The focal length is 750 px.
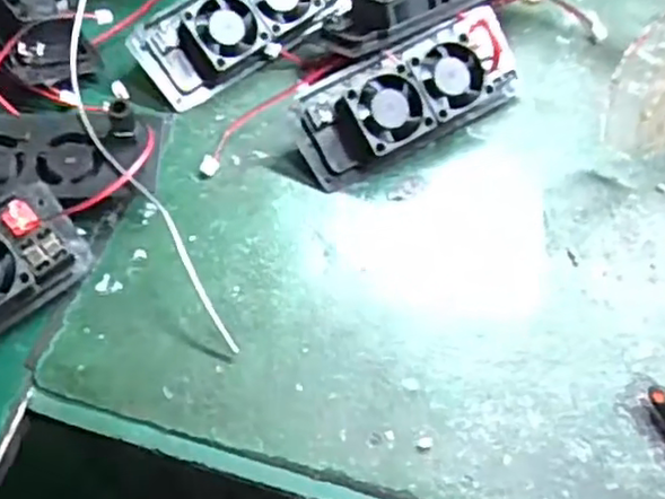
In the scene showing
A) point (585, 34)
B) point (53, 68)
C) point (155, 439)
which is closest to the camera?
point (155, 439)

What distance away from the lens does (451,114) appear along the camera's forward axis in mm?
423

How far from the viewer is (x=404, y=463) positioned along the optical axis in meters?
0.34

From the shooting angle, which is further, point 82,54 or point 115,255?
point 82,54

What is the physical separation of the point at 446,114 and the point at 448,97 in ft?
0.03

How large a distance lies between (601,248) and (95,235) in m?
0.27

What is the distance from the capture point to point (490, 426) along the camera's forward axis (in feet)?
1.16

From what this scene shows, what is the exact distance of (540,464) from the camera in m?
0.35

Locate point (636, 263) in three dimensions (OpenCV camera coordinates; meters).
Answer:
(0.158, 0.008, 0.405)

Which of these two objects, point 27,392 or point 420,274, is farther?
point 420,274

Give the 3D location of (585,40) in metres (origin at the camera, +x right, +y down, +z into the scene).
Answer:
(0.158, -0.132, 0.492)

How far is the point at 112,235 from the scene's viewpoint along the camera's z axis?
1.304 feet

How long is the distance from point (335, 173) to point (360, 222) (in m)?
0.03

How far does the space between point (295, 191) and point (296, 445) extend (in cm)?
14.6

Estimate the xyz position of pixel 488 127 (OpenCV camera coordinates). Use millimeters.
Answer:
(91, -72, 454)

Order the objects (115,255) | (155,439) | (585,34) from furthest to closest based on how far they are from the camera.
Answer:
(585,34) → (115,255) → (155,439)

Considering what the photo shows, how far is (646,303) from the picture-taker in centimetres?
39.2

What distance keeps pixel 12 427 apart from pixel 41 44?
0.22m

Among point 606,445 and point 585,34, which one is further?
point 585,34

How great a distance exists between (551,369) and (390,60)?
19.0 centimetres

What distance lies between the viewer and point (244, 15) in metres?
0.45

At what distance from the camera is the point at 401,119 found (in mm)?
416

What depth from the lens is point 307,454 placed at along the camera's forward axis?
1.119 feet
